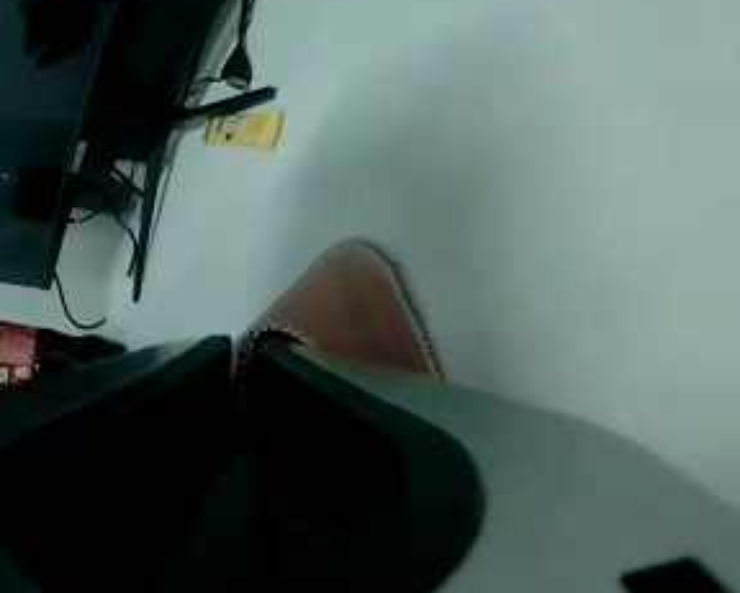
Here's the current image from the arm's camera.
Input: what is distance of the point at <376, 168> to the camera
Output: 15.1 cm, roughly.
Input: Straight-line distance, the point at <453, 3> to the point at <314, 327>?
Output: Approximately 14.2 cm.
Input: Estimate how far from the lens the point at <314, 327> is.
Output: Depth: 17.2 cm.
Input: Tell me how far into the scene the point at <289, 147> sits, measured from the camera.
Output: 20.1 cm, roughly.
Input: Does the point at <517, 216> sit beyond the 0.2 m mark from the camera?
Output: No
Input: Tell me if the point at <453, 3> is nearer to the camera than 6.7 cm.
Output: No
